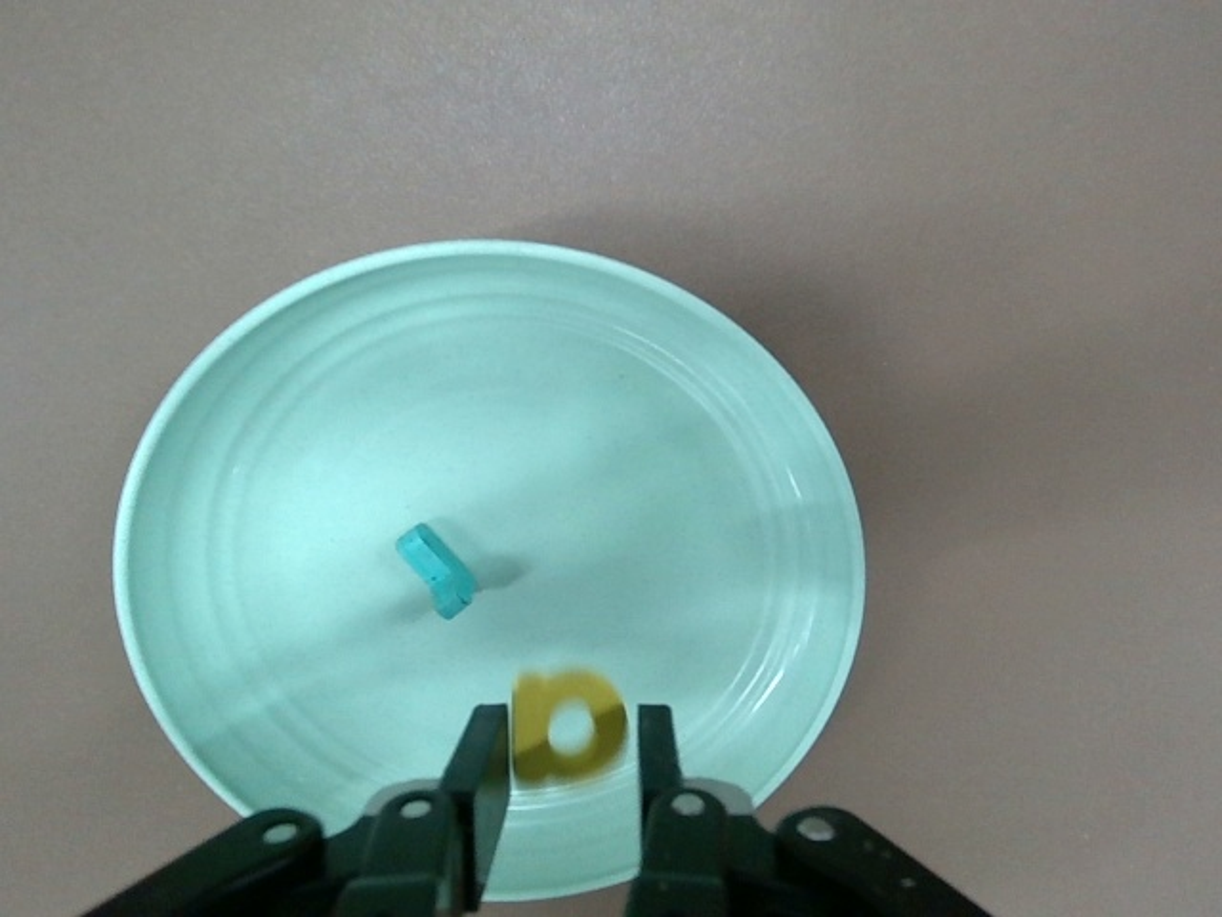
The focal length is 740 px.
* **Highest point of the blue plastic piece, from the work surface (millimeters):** 18
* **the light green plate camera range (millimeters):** 204
